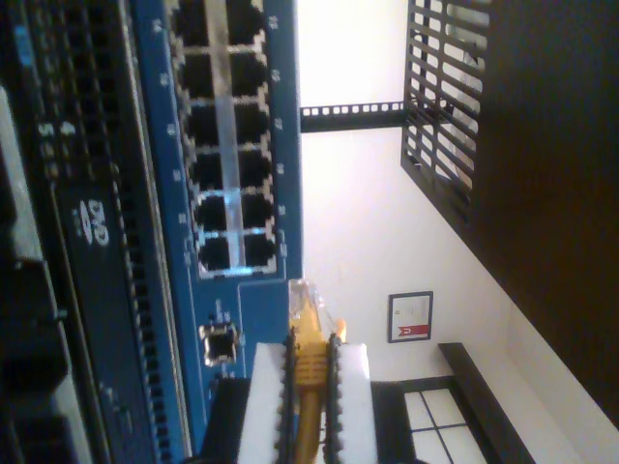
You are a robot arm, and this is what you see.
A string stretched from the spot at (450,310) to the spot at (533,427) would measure ninety-three centimetres.
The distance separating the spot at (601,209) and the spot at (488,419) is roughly four hundred seven centimetres.
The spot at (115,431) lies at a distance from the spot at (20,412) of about three centimetres.
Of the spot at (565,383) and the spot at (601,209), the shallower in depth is the spot at (601,209).
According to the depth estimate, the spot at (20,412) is eighteen centimetres from the camera.
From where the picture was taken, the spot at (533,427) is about three hundred ninety-four centimetres away.
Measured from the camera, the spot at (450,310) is four hundred twenty-nine centimetres away.
